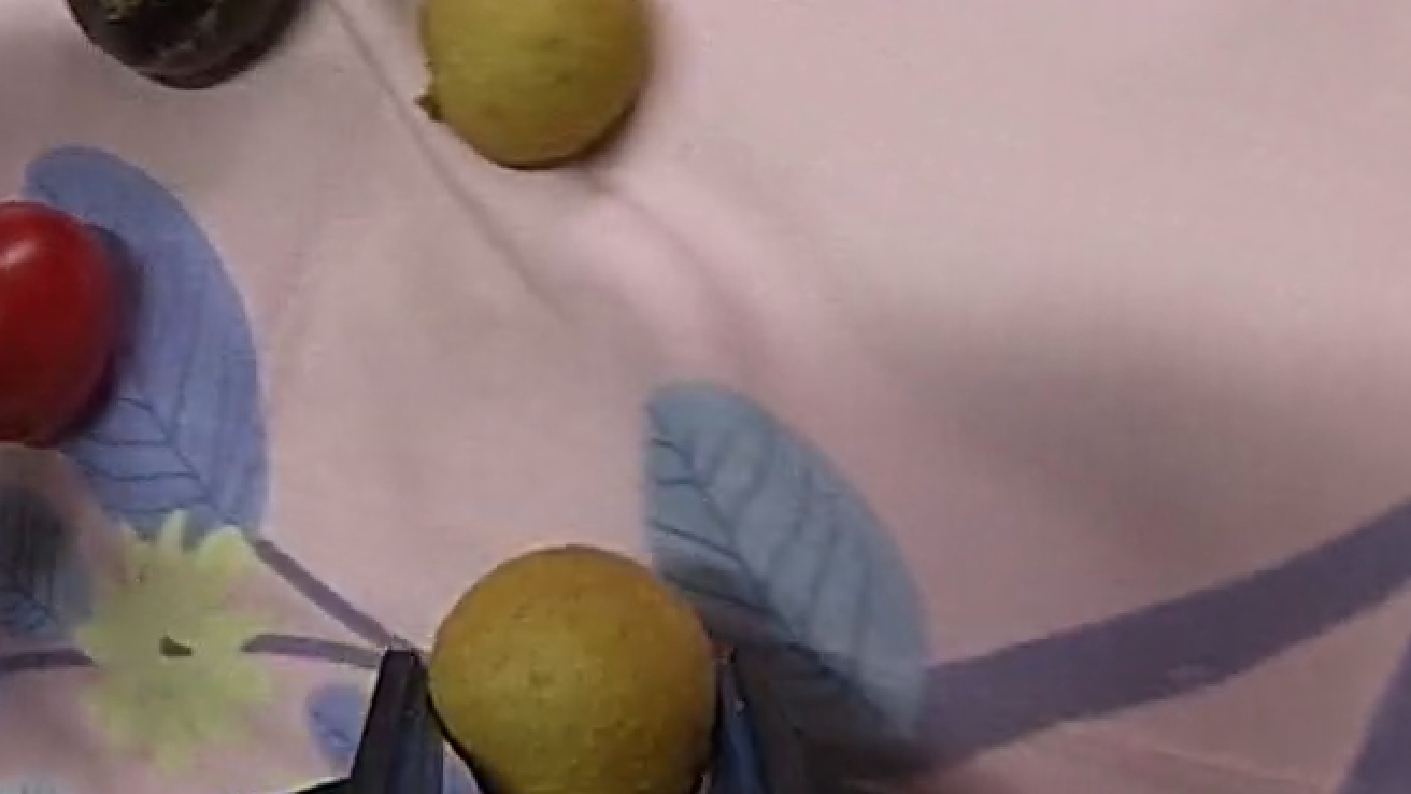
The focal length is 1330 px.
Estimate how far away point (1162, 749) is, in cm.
12.5
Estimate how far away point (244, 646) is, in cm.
15.8
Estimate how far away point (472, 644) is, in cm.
11.7
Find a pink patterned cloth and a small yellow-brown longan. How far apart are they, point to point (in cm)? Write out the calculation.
Pink patterned cloth: pixel (1031, 26), depth ≈ 15.1 cm
Small yellow-brown longan: pixel (577, 698), depth ≈ 11.3 cm
Difference in the image plane ≈ 8.9 cm
Depth difference = 15.1 − 11.3 = 3.8 cm
Distance = √(difference in the image plane² + depth difference²) = √(8.9² + 3.8²) = 9.7 cm
